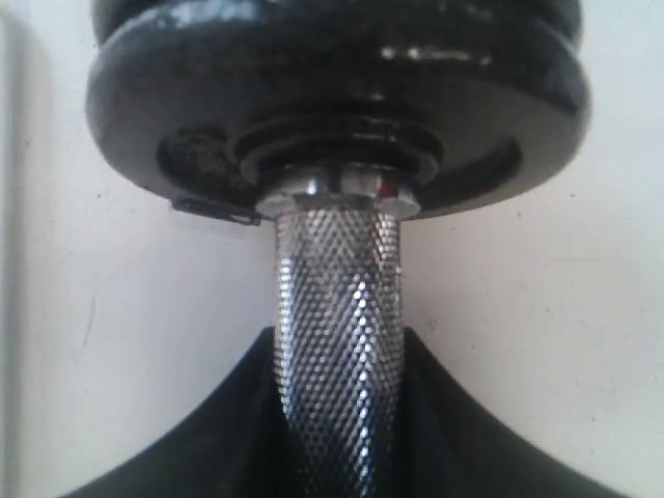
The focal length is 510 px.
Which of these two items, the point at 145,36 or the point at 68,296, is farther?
the point at 68,296

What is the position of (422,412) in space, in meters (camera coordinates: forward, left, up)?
(0.078, -0.014, -0.028)

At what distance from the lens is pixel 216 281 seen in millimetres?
136

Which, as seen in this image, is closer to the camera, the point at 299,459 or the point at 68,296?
the point at 299,459

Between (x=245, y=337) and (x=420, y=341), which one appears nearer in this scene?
(x=420, y=341)

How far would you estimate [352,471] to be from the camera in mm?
81

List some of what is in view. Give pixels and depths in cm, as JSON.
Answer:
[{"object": "silver collar", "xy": [337, 198], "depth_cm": 8.1}]

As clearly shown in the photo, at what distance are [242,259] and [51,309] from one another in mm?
52

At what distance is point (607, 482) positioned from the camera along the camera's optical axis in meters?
0.13

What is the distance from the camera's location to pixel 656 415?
12.7 centimetres

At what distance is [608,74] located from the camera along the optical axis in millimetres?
144

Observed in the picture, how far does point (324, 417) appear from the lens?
0.269ft

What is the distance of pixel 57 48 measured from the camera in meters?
0.15

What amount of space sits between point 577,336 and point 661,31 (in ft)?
0.30

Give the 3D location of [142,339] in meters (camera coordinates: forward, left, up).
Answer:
(0.135, 0.049, -0.030)

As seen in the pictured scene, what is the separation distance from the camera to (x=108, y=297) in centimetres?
13.7

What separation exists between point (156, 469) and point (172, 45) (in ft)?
0.17

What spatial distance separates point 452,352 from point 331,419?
0.06 metres
